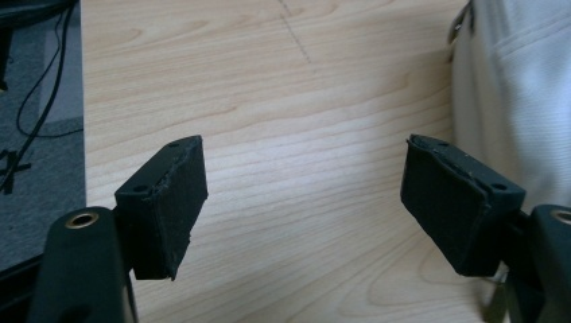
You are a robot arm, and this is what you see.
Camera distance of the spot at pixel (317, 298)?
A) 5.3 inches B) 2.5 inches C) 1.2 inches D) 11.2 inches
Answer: A
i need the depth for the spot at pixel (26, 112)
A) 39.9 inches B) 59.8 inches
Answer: A
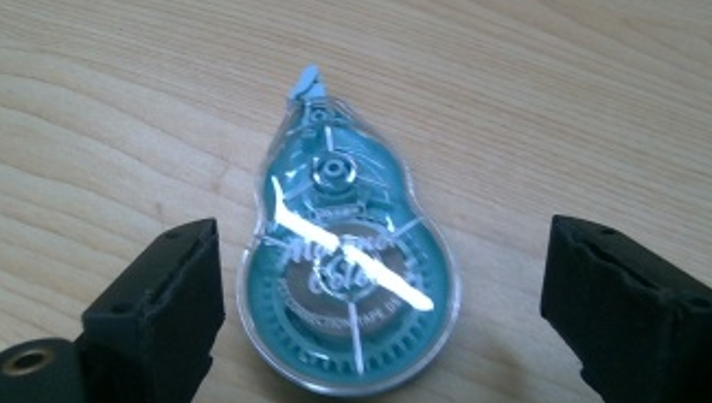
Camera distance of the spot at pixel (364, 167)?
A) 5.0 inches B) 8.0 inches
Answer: A
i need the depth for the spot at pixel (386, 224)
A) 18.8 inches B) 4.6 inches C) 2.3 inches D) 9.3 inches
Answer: B
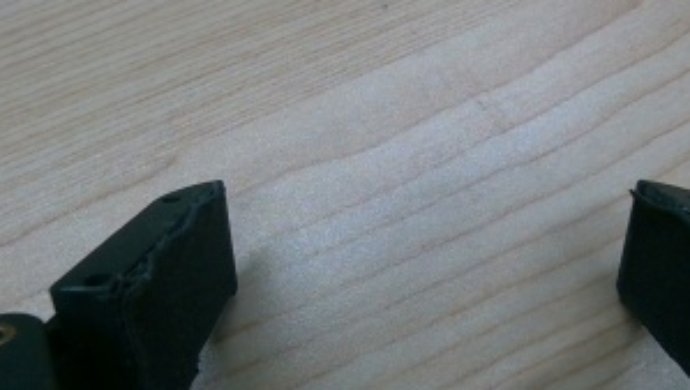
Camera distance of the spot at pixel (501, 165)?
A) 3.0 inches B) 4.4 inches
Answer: B
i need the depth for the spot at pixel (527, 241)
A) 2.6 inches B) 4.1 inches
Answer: B
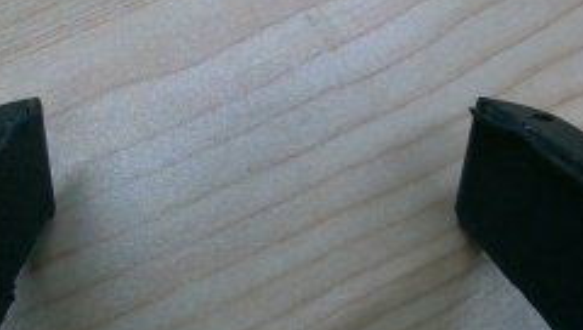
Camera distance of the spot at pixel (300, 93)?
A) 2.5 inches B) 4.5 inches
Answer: B
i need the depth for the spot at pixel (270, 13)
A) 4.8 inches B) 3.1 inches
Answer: A
